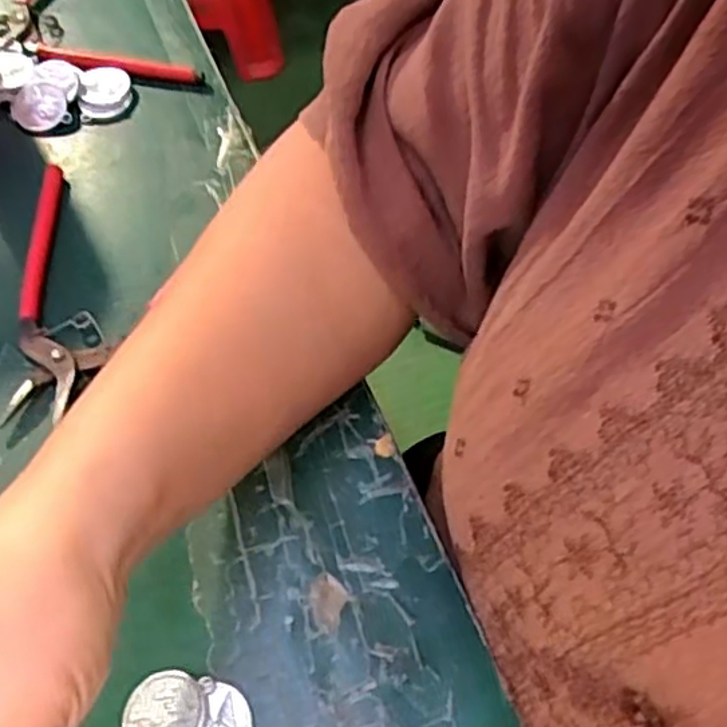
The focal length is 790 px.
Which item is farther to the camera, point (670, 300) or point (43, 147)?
point (43, 147)

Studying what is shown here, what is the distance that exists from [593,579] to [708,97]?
4.94 inches

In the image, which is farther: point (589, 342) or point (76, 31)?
point (76, 31)

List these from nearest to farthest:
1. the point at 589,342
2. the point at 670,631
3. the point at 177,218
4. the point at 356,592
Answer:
the point at 670,631 < the point at 589,342 < the point at 356,592 < the point at 177,218

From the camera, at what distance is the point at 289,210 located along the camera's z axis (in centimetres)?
29.6

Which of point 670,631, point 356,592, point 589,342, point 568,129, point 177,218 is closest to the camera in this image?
point 670,631

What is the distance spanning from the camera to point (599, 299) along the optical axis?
21.6 centimetres

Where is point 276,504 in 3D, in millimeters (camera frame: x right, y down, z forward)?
(-35, 57, 317)

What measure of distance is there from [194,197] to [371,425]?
0.531ft

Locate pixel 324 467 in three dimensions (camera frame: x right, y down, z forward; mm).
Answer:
(-16, 43, 327)

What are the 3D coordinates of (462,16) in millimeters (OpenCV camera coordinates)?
(33, -117, 267)

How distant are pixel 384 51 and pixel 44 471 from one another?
195 mm

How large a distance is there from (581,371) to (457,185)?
0.098 metres

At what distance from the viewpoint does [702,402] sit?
0.640 feet

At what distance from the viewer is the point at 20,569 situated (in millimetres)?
202

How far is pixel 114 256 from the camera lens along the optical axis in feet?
1.261

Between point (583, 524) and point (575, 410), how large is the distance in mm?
31

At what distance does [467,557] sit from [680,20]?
16.6 cm

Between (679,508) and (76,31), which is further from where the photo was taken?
(76,31)

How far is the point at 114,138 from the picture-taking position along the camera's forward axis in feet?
1.419

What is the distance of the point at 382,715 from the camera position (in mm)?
274

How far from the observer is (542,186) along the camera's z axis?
263mm

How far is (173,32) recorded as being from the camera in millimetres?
478
